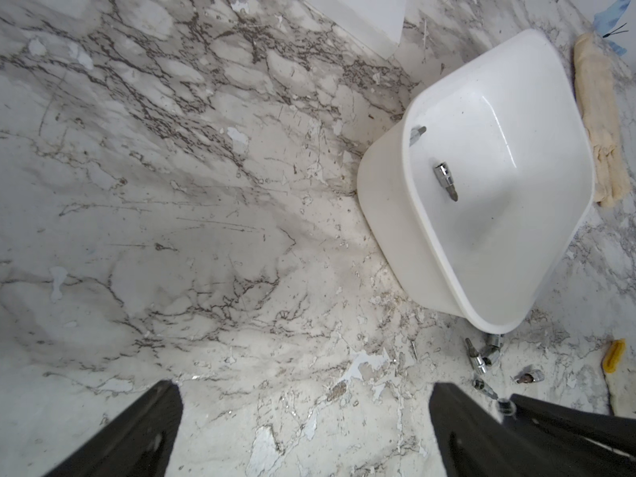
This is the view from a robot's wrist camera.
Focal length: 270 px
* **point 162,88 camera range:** 15.6 centimeters
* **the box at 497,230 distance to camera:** 29.6 centimeters
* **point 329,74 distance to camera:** 21.6 centimeters
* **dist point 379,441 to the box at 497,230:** 22.9 centimeters
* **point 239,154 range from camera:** 17.5 centimeters
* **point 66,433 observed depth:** 12.1 centimeters
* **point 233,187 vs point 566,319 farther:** point 566,319
